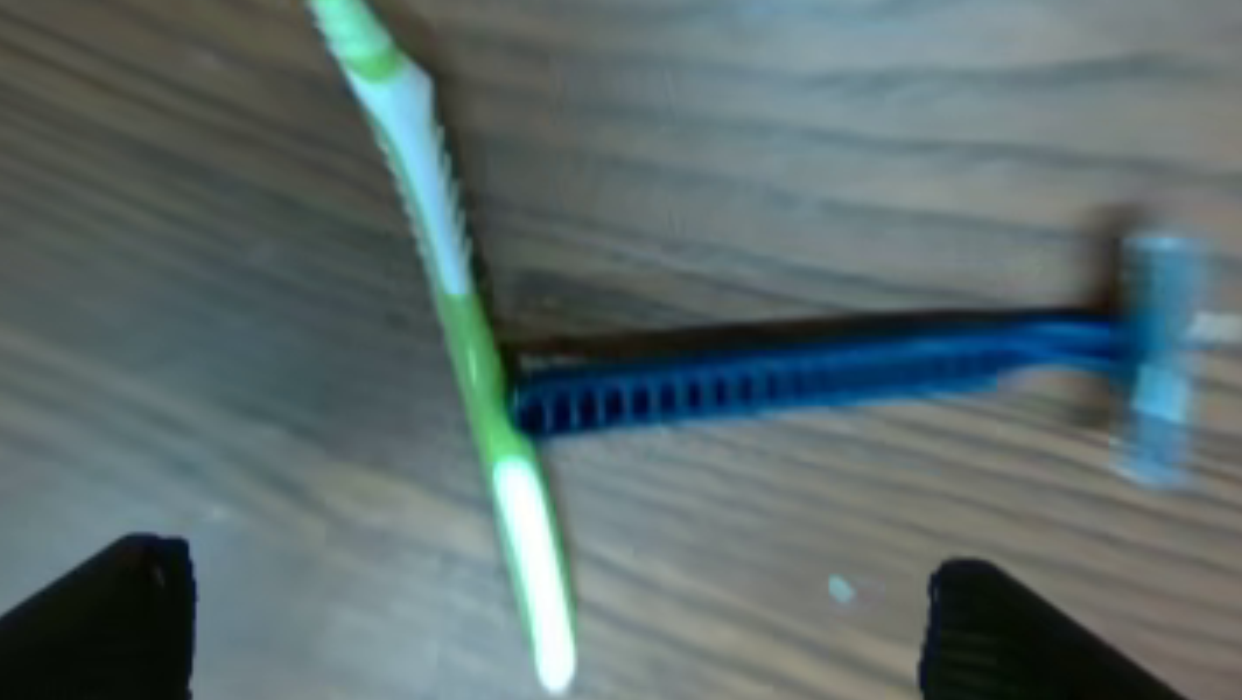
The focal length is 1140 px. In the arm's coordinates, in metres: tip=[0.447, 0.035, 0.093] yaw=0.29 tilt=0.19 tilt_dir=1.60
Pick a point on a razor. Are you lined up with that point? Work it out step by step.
Razor: at (834, 372)
Going straight down, the gripper lands at: (520, 240)
Offset right in the picture: about 0.053 m
Offset up in the picture: about -0.020 m
Picture right, in the arm's axes = (cos(yaw), sin(yaw)) = (cos(0.29), sin(0.29)) = (0.958, 0.286)
Picture up, in the arm's axes = (-sin(yaw), cos(yaw)) = (-0.286, 0.958)
Move = offset right * picture right + offset up * picture up = 0.053 * (0.958, 0.286) + (-0.020) * (-0.286, 0.958) = (0.056, -0.004) m
Goal = tip + move = (0.447, 0.035) + (0.056, -0.004) = (0.503, 0.031) m
Distance to move = sqrt(0.056^2 + (-0.004)^2) = 0.056 m
Lined up (within 0.02 m)? 0.056 >= 0.02, so no
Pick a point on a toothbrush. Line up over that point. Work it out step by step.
Toothbrush: at (418, 180)
Going straight down, the gripper lands at: (520, 240)
Offset right in the picture: about -0.017 m
Offset up in the picture: about 0.012 m
Picture right, in the arm's axes = (cos(yaw), sin(yaw)) = (cos(0.29), sin(0.29)) = (0.958, 0.286)
Picture up, in the arm's axes = (-sin(yaw), cos(yaw)) = (-0.286, 0.958)
Move = offset right * picture right + offset up * picture up = -0.017 * (0.958, 0.286) + 0.012 * (-0.286, 0.958) = (-0.020, 0.007) m
Goal = tip + move = (0.447, 0.035) + (-0.020, 0.007) = (0.427, 0.042) m
Distance to move = sqrt((-0.020)^2 + 0.007^2) = 0.021 m
Lined up before the move (within 0.02 m)? 0.021 >= 0.02, so no
